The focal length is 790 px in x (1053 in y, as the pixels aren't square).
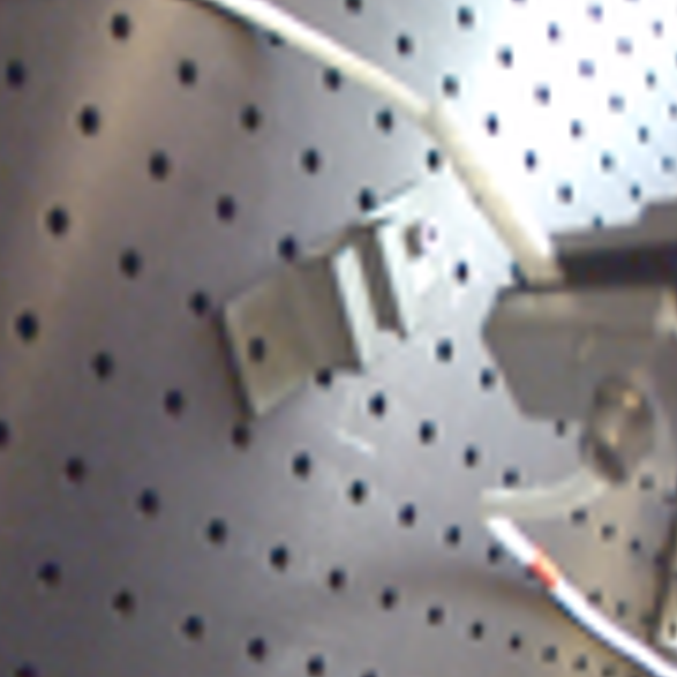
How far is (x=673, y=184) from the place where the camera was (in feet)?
1.28

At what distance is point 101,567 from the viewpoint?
0.23m

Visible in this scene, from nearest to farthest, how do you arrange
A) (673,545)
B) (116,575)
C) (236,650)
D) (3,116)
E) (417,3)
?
(3,116)
(116,575)
(236,650)
(417,3)
(673,545)

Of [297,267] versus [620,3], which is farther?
[620,3]

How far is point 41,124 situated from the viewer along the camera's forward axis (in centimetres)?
21.8

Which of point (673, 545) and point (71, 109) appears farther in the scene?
point (673, 545)

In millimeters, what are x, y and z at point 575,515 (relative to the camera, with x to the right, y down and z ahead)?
(109, 62, 352)

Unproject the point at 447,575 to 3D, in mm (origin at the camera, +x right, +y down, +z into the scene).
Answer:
(43, 70, 305)

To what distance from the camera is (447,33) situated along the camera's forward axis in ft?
0.99

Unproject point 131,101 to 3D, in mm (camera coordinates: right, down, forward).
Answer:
(-64, -55, 234)

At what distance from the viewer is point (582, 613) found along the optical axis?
348 millimetres

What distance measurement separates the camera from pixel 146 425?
0.782ft

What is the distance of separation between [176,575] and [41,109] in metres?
0.12

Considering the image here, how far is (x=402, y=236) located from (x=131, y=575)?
0.395 feet

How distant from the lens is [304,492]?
0.27 metres

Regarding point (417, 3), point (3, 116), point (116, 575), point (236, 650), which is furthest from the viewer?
point (417, 3)

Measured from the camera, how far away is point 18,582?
0.708 ft

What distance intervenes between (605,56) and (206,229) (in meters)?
0.22

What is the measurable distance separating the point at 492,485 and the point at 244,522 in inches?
4.38

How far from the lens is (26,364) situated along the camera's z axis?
21.7 centimetres

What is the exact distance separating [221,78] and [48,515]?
117 millimetres

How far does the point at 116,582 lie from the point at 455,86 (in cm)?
19.0

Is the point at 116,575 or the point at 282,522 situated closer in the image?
the point at 116,575
